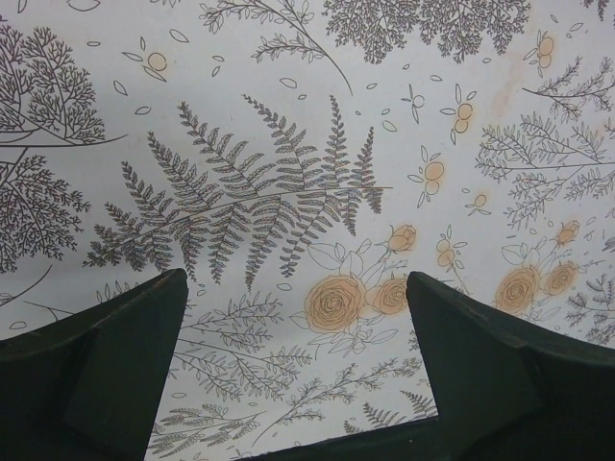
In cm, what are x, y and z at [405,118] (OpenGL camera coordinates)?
(5.7, 6.2, -20.3)

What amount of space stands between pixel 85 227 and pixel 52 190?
0.02 meters

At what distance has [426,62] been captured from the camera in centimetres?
19.5

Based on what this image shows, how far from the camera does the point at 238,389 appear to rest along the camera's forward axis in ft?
0.76

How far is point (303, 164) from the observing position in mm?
195

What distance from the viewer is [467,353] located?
0.315 ft

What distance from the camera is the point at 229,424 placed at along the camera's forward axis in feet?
0.79

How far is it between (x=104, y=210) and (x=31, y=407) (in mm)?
125

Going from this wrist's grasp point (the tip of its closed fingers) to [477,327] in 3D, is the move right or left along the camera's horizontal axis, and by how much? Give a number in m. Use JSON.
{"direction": "right", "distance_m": 0.044}

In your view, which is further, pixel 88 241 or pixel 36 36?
pixel 88 241

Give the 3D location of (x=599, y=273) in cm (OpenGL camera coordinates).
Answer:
(24.0, -3.1, -29.9)

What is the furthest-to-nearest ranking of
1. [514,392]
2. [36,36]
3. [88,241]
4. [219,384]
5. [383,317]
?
[383,317] → [219,384] → [88,241] → [36,36] → [514,392]

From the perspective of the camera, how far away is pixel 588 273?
0.29 metres

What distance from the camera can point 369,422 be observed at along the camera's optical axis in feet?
0.91

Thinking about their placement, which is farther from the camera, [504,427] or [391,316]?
[391,316]

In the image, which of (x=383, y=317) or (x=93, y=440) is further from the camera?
(x=383, y=317)

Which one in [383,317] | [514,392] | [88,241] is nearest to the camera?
[514,392]

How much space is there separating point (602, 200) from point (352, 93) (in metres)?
0.21

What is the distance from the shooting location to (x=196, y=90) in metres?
0.17

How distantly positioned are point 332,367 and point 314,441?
64 mm

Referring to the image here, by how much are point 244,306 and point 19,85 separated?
0.472 feet

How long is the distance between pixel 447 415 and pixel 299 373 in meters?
0.14

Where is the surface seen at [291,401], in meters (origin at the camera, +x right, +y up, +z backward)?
(-0.006, -0.111, -0.249)

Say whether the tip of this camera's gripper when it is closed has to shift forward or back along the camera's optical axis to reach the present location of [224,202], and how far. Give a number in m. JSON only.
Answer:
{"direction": "forward", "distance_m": 0.040}

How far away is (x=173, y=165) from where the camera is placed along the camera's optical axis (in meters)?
0.18

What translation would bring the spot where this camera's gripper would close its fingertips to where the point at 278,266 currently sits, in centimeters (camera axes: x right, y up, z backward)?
(-1.1, 0.0, -6.1)

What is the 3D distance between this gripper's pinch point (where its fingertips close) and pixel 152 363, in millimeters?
60
